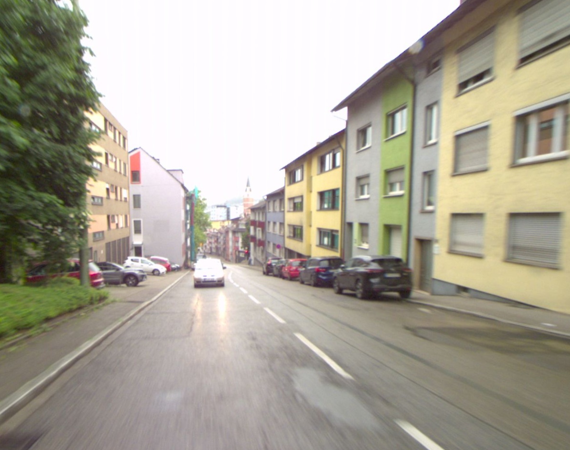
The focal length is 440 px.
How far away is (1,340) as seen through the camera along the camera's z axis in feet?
20.5

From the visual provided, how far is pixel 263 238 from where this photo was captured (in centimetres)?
6931

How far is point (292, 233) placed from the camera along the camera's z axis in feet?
157

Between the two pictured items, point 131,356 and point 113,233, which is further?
point 113,233

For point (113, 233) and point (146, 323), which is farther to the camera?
point (113, 233)

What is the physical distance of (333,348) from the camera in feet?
26.5

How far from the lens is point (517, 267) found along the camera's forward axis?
13.8 metres

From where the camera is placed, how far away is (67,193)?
12115mm

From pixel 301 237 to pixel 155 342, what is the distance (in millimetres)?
35284

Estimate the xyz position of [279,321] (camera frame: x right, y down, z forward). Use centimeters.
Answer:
(-26, 248, 1118)

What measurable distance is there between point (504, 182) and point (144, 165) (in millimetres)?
45567

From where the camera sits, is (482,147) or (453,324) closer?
(453,324)

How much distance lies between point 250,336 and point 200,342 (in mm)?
1195

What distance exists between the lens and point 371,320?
11.7 meters

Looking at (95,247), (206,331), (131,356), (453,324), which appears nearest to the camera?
(131,356)

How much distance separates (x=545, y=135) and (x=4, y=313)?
15178 mm

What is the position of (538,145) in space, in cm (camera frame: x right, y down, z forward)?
(653, -204, 1358)

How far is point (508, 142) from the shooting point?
14470mm

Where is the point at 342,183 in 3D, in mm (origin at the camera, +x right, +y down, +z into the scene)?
(3278, -2533, 29538)

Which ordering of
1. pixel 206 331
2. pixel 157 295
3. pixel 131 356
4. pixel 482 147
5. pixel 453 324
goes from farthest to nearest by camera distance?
1. pixel 157 295
2. pixel 482 147
3. pixel 453 324
4. pixel 206 331
5. pixel 131 356

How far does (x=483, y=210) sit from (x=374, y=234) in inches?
347

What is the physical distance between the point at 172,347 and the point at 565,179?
10.4m

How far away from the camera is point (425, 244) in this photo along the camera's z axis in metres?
19.5
